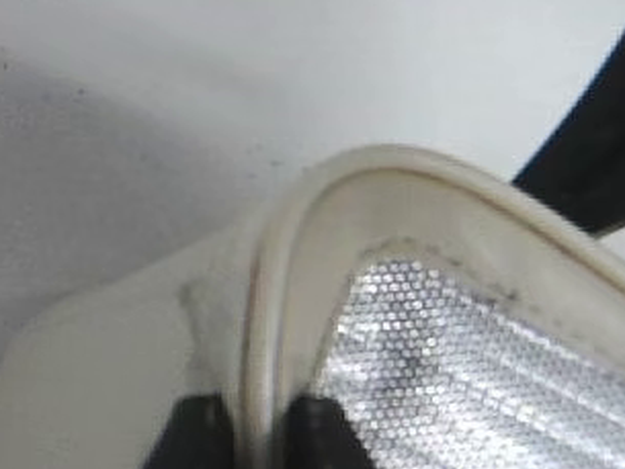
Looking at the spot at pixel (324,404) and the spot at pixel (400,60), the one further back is the spot at pixel (400,60).
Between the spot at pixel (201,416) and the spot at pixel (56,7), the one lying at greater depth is the spot at pixel (56,7).
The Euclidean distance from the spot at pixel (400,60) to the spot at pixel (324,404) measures 8.2 inches.
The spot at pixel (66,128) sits 10.3 inches from the camera.
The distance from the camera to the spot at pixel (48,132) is 10.2 inches.
